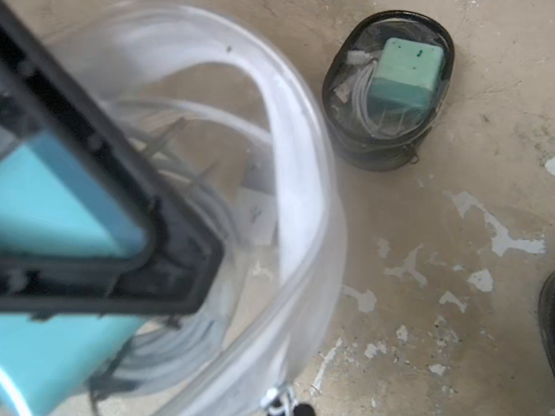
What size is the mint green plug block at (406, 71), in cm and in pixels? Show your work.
Actual size ≈ 4.5 cm
Edges: (398, 108), (413, 41)
Size in pixels = sqrt((413 - 398)^2 + (108 - 41)^2) = 69 px
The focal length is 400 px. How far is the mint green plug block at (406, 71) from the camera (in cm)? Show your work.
Depth = focal length * actual size / size in pixels = 400 * 4.5 / 69 = 26.1 cm
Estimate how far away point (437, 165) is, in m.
0.28
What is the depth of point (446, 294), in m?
0.25
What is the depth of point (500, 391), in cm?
23.1
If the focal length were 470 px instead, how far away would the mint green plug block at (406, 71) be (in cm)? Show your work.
Depth = focal length * actual size / size in pixels = 470 * 4.5 / 69 = 30.7 cm
